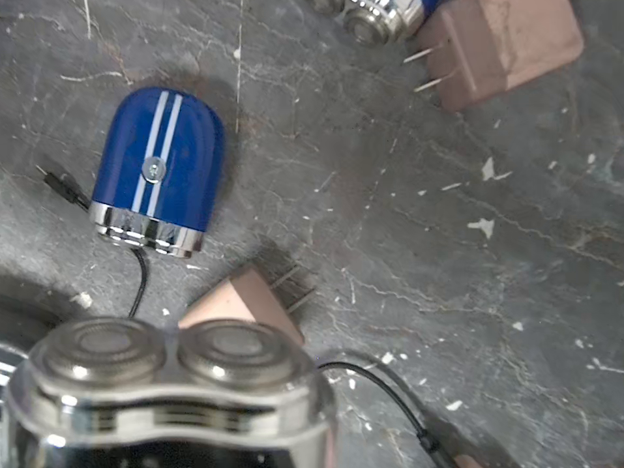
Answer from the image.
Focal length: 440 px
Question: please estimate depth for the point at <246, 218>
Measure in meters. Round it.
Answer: 0.22 meters

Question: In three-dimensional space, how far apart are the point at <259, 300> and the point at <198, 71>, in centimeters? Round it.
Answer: 11 centimeters

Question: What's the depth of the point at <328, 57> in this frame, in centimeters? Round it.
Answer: 22 centimeters

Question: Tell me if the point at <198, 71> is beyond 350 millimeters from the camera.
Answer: No

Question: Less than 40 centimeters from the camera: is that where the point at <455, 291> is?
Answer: Yes

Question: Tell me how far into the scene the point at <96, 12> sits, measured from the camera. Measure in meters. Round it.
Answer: 0.20 meters

